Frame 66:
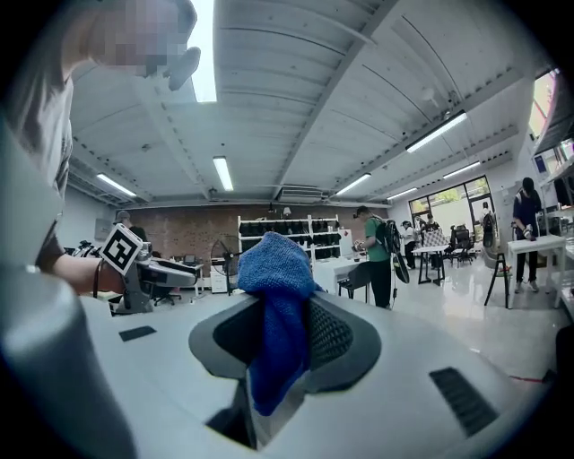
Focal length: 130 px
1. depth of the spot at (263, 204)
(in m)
4.30
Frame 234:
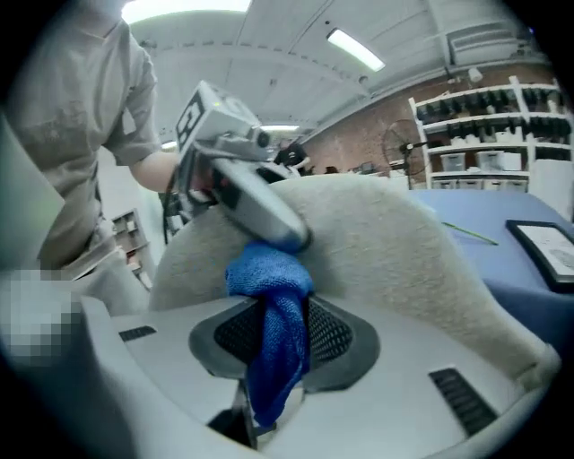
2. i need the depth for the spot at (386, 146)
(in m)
2.61
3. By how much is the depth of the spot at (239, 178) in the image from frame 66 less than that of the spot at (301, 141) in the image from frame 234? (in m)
1.65
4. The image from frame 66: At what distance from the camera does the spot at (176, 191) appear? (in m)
3.34
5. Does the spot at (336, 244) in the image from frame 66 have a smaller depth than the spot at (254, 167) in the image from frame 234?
no
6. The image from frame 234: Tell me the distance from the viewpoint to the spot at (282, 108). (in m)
2.81
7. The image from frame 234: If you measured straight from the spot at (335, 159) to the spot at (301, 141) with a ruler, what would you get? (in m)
1.78
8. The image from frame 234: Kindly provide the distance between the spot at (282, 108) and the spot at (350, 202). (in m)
3.99
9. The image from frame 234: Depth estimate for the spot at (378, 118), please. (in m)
2.45
